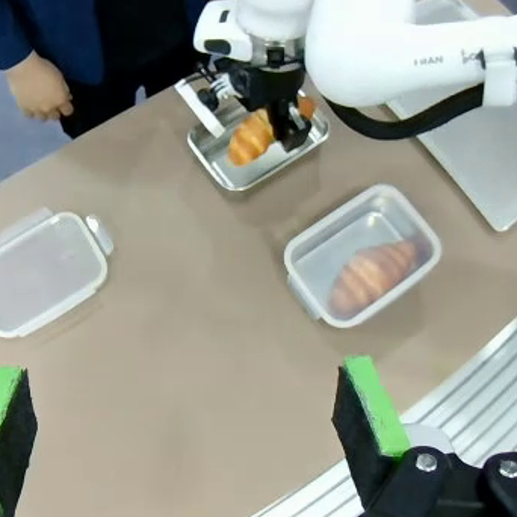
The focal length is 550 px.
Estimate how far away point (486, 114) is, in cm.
80.0
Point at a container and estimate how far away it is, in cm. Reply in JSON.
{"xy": [378, 216], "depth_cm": 74.2}
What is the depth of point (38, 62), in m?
0.771
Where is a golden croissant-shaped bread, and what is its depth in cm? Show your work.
Position in the image: (375, 269)
Endpoints: (355, 256), (385, 294)
Apparent span = sqrt((385 - 355)^2 + (294 - 256)^2) = 48 px
Real span: about 6.3 cm
Distance = focal length * real span / apparent span = 550 * 6.3 / 48 = 72.2 cm
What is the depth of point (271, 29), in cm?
52.3
